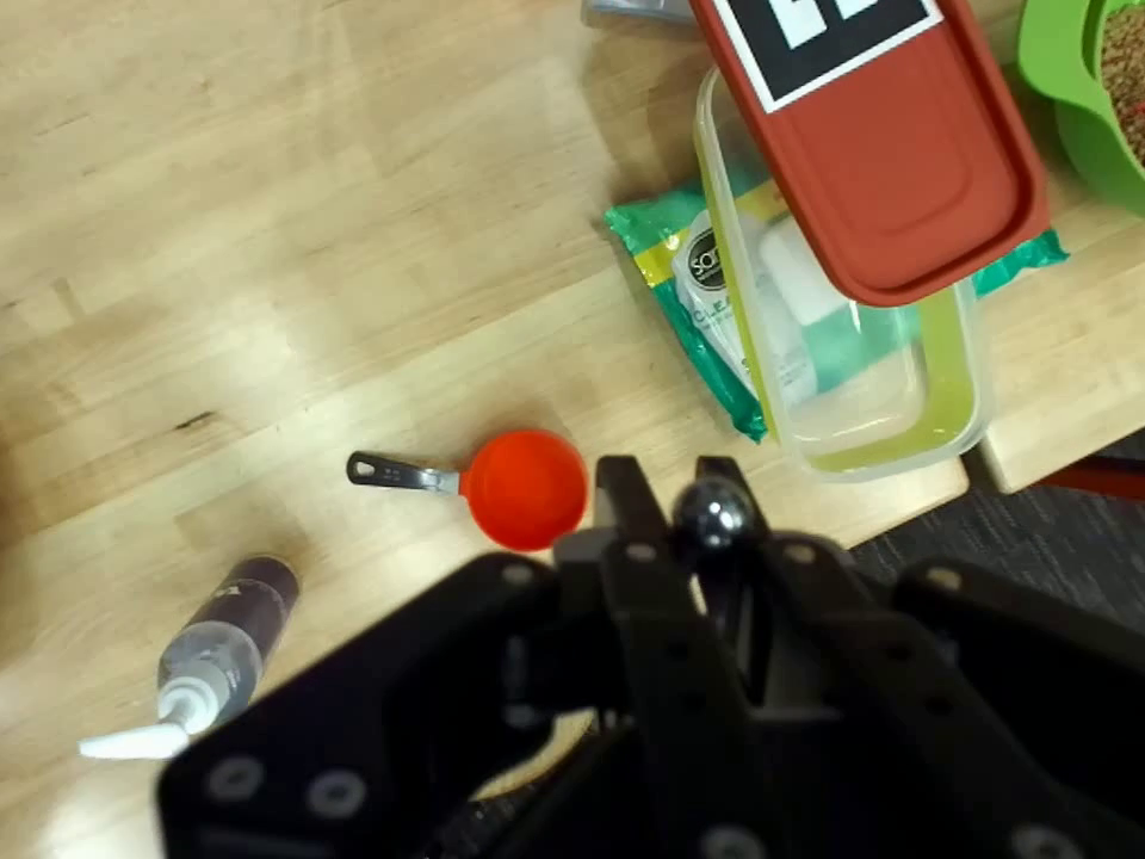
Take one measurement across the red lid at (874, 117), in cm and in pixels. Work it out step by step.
True span ≈ 11.6 cm
Edge pixels: (770, 166), (994, 63)
Apparent span = √((994 − 770)² + (166 − 63)²) = 247 px
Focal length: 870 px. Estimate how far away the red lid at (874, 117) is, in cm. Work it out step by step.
Depth = focal length × true span / apparent span = 870 × 11.6 / 247 = 40.9 cm
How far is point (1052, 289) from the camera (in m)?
0.576
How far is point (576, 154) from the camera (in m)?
0.548
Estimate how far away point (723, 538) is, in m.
0.145
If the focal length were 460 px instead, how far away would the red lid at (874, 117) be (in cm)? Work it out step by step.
Depth = focal length × true span / apparent span = 460 × 11.6 / 247 = 21.6 cm
